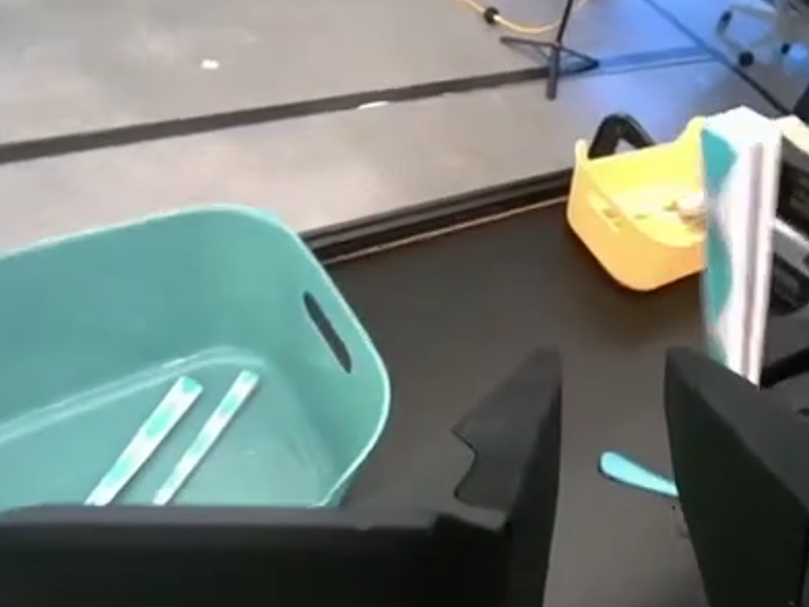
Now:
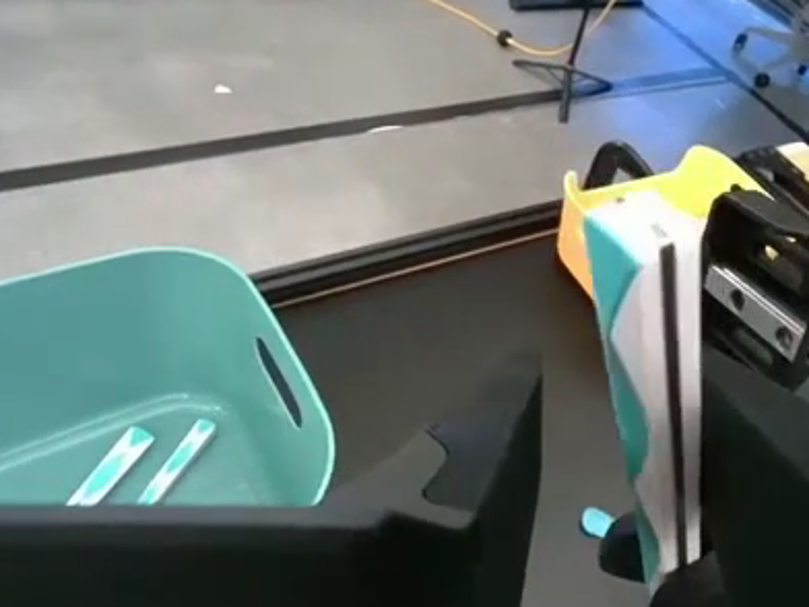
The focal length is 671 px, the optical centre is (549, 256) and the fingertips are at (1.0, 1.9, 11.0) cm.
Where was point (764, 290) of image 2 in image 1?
[794, 224]
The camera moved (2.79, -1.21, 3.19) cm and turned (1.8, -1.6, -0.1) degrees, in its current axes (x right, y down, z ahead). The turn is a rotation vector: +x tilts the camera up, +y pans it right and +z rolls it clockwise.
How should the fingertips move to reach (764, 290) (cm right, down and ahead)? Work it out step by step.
In image 1: (794, 224)
Lens distortion: small
With the camera's turn undone = (794, 224) rotated by (-1.8, 1.6, 0.1) degrees = (815, 245)
Shift in x = 815 − 764 = 51 px
Pixels from centre = 815 − 549 = 266 px
Depth = (focal length × move right − pixels from centre × move ahead) / shift = (671 × 2.79 − 266 × 3.19) / 51 = (1872.09 − 848.54) / 51 = 1023.55 / 51 = 20.1 cm
Right of the camera = (x − centre x) × depth / focal length = (764 − 549) × 20.1 / 671 = 6.4 cm
Down from the camera = (y − centre y) × depth / focal length = (290 − 256) × 20.1 / 671 = 1.0 cm
From the fingertips = (right, down, depth) − fingertips = (6.4, 1.0, 20.1) − (1.0, 1.9, 11.0) = (5.4, -0.9, 9.1) cm
Between the fingers? no
